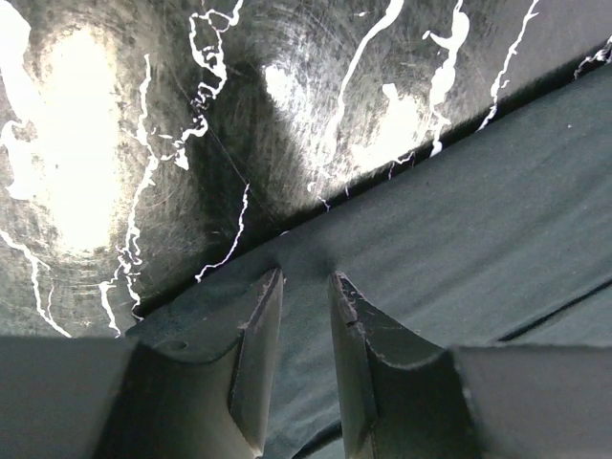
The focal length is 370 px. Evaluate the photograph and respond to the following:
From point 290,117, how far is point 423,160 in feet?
0.187

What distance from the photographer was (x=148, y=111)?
110 millimetres

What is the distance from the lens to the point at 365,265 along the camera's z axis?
159 millimetres

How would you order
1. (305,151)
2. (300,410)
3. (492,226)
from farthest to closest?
1. (300,410)
2. (492,226)
3. (305,151)

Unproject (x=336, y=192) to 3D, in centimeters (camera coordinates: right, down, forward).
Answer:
(1.1, -1.5, 14.2)

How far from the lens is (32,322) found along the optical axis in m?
0.135

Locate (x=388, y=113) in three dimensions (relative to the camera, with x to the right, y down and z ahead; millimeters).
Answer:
(29, -42, 132)

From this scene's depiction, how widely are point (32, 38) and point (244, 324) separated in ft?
0.298

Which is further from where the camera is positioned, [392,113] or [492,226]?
[492,226]

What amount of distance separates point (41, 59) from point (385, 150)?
4.28 inches

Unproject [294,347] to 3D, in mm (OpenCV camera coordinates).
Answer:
(-6, 53, 173)

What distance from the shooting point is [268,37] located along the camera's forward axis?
0.109 m

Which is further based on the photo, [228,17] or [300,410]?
[300,410]

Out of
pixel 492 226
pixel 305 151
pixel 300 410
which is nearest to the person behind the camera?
pixel 305 151

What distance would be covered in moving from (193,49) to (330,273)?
0.095 meters

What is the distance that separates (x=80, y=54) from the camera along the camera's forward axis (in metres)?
0.099

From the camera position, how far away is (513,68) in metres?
0.136

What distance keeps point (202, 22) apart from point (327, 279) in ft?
0.333

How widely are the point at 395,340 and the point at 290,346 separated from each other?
102 mm

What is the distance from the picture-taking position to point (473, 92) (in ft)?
0.449

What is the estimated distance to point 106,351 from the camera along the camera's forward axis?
34 millimetres

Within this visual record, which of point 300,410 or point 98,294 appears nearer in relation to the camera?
point 98,294

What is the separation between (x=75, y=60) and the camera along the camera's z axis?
9.9cm
